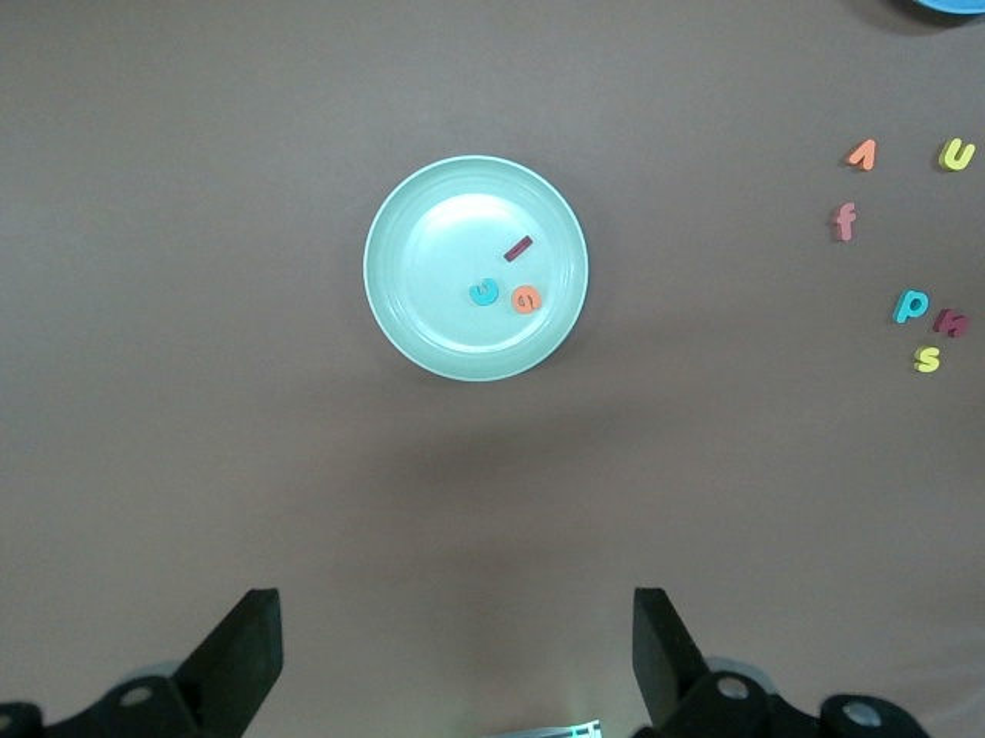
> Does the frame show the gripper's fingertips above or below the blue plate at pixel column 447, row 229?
Below.
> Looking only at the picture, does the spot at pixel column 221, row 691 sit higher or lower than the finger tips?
Lower.
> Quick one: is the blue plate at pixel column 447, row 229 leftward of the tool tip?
Yes.
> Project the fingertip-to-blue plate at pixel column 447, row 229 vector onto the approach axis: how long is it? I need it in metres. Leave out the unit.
0.388
